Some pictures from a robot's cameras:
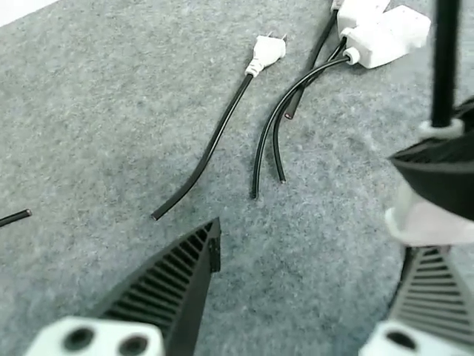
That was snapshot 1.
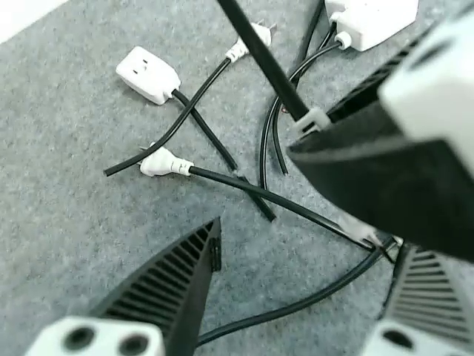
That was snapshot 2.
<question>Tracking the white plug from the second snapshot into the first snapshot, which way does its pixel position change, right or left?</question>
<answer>right</answer>
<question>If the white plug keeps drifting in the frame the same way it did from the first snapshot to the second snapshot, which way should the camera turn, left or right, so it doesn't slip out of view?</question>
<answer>left</answer>
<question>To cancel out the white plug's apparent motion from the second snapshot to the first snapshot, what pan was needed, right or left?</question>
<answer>right</answer>
